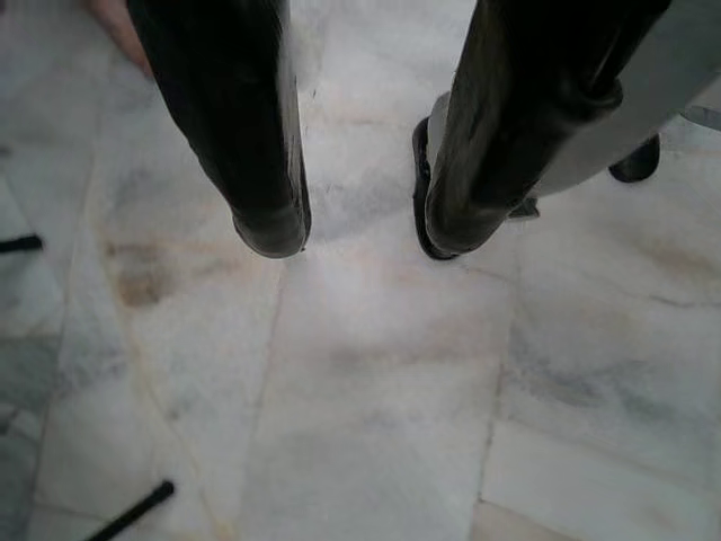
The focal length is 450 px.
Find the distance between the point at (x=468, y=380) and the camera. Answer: About 59.1 centimetres.
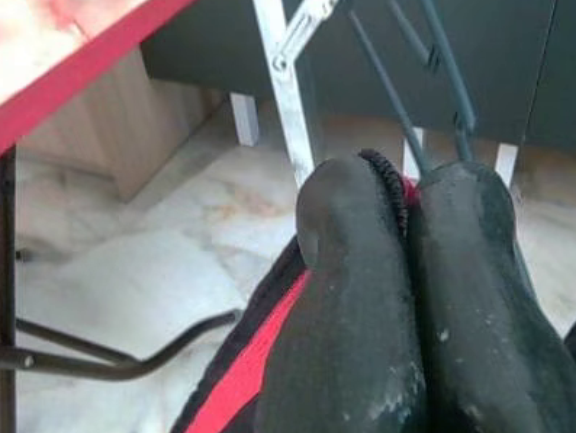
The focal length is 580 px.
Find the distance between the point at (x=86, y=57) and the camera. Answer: About 23.1 centimetres.
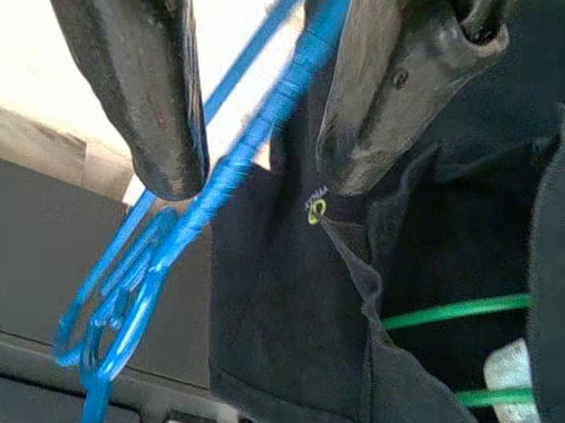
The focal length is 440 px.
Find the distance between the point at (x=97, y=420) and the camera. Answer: About 13.7 centimetres.
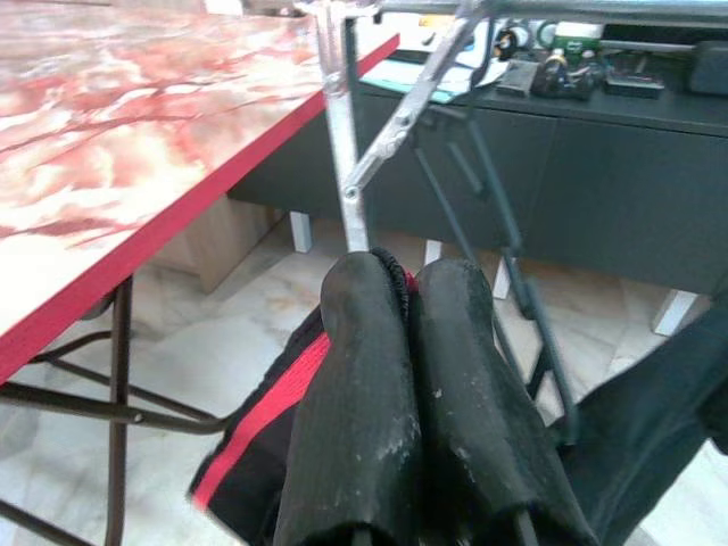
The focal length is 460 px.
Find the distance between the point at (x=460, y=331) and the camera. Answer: About 7.0 centimetres.
